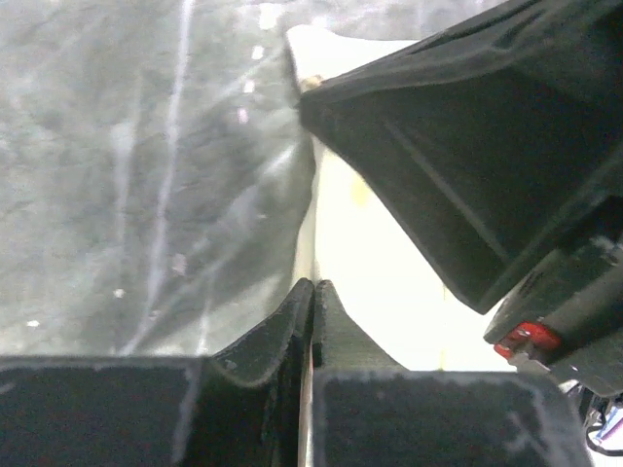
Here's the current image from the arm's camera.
The z-distance from the camera to the point at (19, 173) is 0.109 metres.
Along the camera's viewing axis, the point at (230, 132) is 0.135 metres out.
The image puts the point at (57, 80) at a depth of 0.107 metres.
Relative to the camera, the point at (271, 95) sits at a depth of 0.138 metres.
Relative to the camera, the point at (124, 27) sits at a depth of 0.111 metres.
The point at (560, 218) appears at a camera distance of 0.069 metres.
The straight-line distance between the point at (271, 95) and the point at (230, 132) is 0.018 metres.
